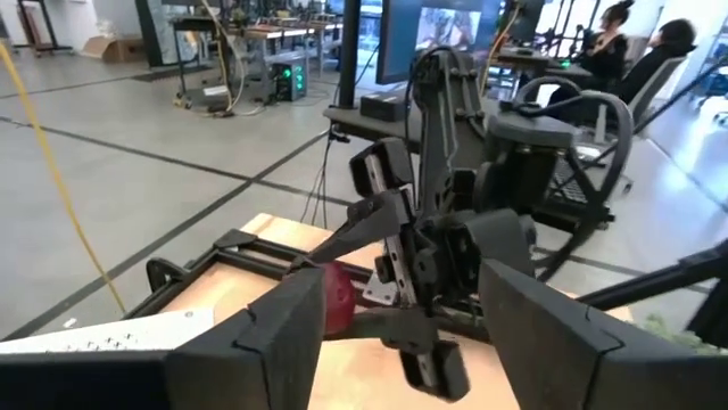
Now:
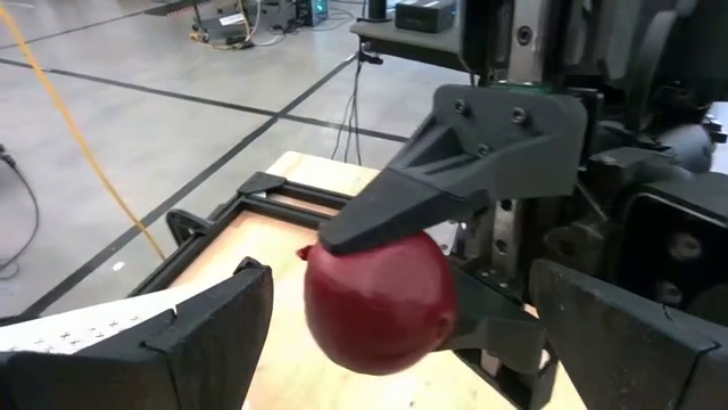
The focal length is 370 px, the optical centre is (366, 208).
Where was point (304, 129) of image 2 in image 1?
[276, 194]
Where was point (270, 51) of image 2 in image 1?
[249, 121]
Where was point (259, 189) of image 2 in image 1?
[233, 244]
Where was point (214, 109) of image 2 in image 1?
[190, 171]
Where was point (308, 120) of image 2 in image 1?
[280, 186]
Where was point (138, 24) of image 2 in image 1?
[123, 88]
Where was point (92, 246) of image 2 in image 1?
[46, 301]
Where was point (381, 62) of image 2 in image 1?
[348, 141]
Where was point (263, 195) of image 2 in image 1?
[235, 249]
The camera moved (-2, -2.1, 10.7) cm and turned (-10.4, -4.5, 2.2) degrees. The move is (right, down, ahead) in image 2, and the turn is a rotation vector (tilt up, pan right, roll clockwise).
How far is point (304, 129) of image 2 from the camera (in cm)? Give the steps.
Match in image 1: (276, 194)
Lens distortion: small
Corrected for the turn = (276, 194) rotated by (10.4, 4.5, -2.2) degrees = (303, 129)
Disparity in x = 303 - 304 = -1 px, too small to triangulate
Depth by eye ≈ 252.9 cm
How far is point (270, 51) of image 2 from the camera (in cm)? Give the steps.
Match in image 1: (249, 121)
Lens distortion: small
Corrected for the turn = (249, 121) rotated by (10.4, 4.5, -2.2) degrees = (270, 53)
Disparity in y = 53 - 51 = 2 px, too small to triangulate
Depth by eye ≈ 378.4 cm
